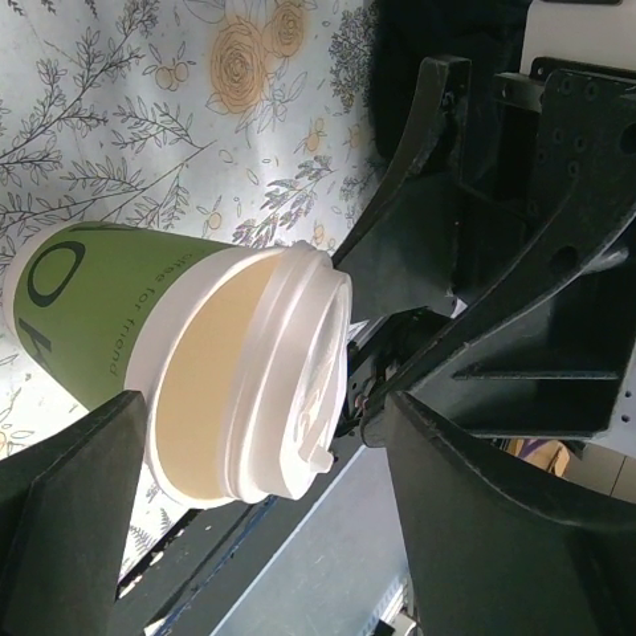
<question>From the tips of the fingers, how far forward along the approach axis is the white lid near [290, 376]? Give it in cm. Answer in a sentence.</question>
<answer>Moving straight along its axis, the tool tip reaches the level of the white lid near [290, 376] after 0.7 centimetres.</answer>
